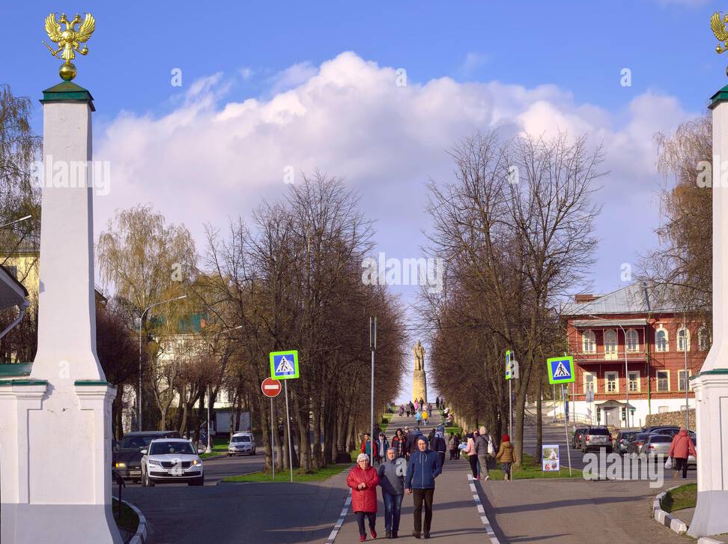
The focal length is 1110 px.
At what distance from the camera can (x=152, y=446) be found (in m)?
39.5

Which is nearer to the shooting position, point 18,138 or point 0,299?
point 0,299

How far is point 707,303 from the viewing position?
131 ft

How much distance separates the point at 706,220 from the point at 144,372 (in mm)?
39298

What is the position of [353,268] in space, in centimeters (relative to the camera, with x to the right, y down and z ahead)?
(-48, -15, 5001)

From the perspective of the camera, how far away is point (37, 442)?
19654 mm

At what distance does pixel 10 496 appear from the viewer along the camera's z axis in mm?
19640

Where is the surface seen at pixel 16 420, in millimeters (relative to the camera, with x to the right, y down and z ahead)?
(-6116, 2624, 19773)

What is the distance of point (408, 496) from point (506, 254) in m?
16.8

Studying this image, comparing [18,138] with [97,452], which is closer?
[97,452]

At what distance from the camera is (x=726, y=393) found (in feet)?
66.0

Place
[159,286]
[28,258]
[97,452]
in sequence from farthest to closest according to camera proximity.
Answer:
1. [159,286]
2. [28,258]
3. [97,452]

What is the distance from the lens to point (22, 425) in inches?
776

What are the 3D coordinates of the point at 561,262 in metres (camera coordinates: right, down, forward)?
(7.52, -0.36, 42.21)

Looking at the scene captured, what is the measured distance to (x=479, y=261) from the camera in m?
44.6

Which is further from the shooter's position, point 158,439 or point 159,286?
point 159,286

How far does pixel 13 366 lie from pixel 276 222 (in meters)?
27.6

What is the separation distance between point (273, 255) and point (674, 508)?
24.5m

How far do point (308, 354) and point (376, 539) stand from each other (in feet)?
76.0

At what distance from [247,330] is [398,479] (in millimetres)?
23724

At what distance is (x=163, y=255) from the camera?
72998 millimetres

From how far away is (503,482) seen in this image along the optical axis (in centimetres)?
3344

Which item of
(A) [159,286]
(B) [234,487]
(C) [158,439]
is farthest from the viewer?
(A) [159,286]
